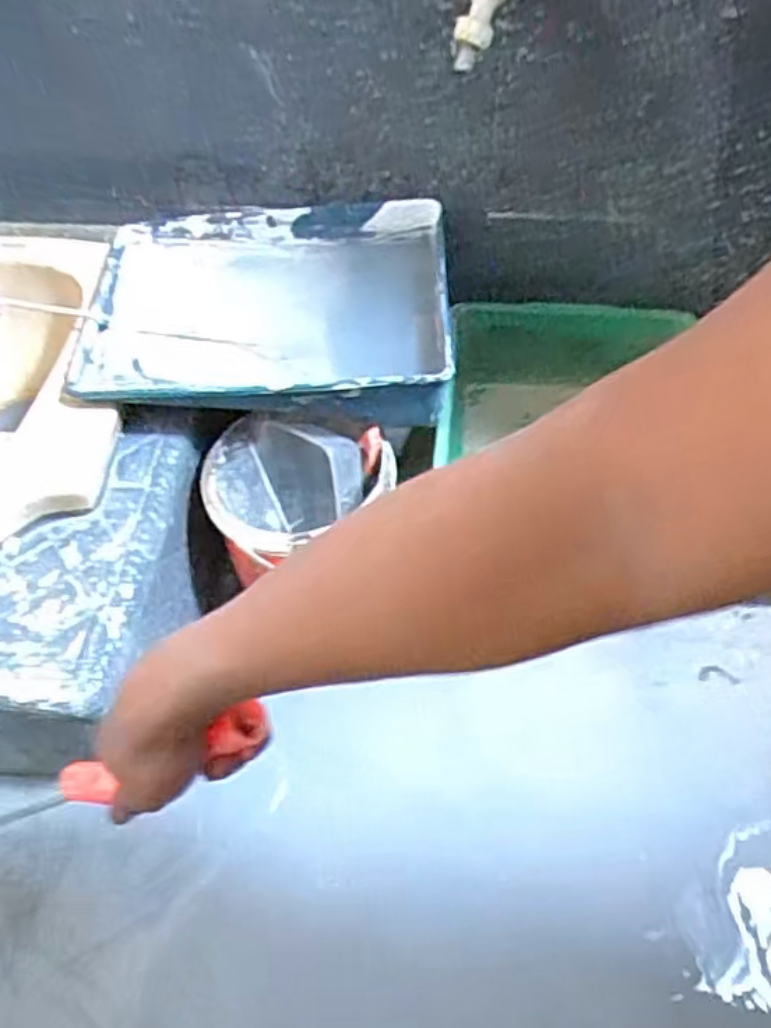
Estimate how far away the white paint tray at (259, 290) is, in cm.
83.0
